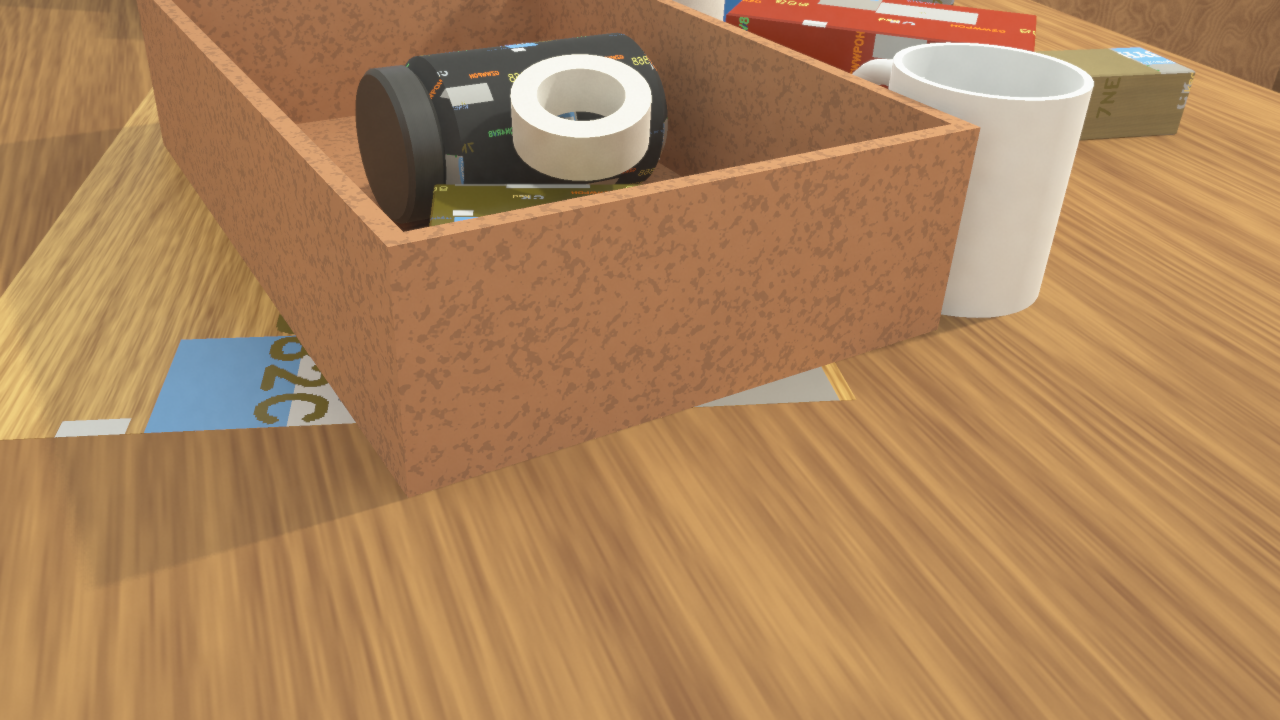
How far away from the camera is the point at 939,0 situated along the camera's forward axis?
2.112 feet

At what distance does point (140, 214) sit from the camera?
0.446 meters

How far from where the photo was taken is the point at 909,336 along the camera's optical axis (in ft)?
1.267

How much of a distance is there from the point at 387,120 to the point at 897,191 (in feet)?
0.621

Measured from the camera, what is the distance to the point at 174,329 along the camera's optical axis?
0.369 meters

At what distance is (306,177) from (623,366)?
104 millimetres

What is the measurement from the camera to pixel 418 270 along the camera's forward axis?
26.7cm

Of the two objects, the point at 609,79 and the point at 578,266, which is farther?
the point at 609,79

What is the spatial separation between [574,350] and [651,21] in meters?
0.237

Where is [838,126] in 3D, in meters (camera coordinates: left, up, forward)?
(-0.073, 0.085, 0.402)

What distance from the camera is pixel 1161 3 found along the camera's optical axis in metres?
1.805

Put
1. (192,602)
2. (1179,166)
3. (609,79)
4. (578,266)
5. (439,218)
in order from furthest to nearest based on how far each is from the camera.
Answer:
(1179,166) > (609,79) > (439,218) > (578,266) > (192,602)

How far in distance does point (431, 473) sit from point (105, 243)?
20.7cm

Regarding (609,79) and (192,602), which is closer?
(192,602)

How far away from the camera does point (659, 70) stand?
49.4cm

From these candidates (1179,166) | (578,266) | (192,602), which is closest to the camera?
(192,602)

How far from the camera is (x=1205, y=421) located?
0.350 metres

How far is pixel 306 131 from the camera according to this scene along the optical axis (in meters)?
0.527

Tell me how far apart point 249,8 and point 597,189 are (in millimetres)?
208

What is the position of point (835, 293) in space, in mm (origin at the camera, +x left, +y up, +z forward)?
(-63, 21, 354)

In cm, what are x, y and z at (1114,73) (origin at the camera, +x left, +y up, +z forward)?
(-24.2, 14.6, 56.2)

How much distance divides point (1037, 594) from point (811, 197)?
0.129 meters
